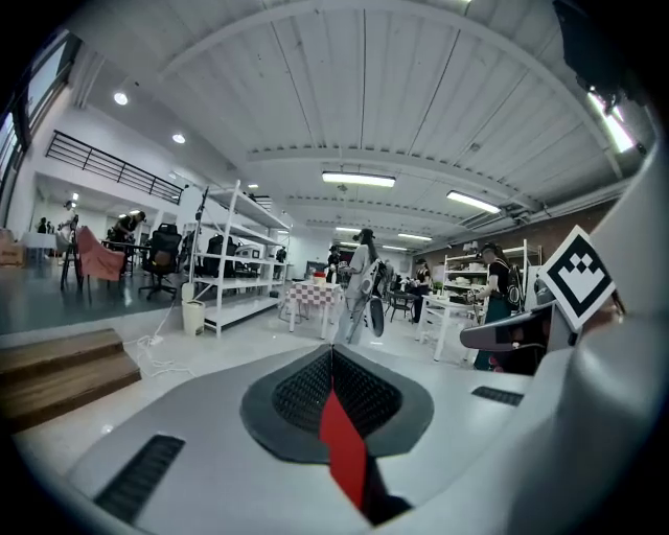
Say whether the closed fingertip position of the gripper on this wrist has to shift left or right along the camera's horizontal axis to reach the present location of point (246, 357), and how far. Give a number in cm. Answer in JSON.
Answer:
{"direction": "left", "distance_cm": 83.1}

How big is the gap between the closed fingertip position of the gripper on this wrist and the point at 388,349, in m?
2.25

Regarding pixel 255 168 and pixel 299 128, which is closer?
pixel 299 128

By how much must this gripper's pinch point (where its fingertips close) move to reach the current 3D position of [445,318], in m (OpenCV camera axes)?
(1.422, 0.532, 1.500)

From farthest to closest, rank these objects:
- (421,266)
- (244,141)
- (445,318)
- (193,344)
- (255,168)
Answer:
(421,266) → (255,168) → (244,141) → (445,318) → (193,344)

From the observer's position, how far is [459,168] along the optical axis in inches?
68.41

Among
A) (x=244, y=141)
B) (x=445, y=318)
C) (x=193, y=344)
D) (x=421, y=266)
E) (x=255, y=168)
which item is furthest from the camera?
(x=421, y=266)

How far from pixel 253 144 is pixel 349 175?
1638 millimetres

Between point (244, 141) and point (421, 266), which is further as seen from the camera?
point (421, 266)

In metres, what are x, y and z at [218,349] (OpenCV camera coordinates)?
(-1.151, 0.840, 1.361)

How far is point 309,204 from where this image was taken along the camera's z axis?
3946mm

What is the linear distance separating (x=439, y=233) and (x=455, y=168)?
11.080ft

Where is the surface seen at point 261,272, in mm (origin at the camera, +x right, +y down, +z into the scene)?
(-1568, 48, 3556)

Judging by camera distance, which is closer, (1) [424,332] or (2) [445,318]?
(2) [445,318]

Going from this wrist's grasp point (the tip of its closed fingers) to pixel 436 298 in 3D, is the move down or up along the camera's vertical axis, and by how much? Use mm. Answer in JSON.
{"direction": "down", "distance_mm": 338}

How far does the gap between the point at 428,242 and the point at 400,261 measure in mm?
1148

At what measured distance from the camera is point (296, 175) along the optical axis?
287.6 centimetres

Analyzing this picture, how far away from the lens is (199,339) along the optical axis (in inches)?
55.73

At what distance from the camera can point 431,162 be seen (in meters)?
1.80

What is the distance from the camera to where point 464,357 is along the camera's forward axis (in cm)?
159.0

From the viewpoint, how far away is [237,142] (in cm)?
190.5

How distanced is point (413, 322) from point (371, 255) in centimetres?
260.4

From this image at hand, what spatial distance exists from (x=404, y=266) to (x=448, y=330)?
2.65 metres

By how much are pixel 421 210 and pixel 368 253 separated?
3055mm

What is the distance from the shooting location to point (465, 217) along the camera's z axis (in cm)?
325.5

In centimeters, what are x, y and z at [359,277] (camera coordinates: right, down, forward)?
(34.0, 8.1, 171.1)

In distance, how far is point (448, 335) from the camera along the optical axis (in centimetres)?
245.3
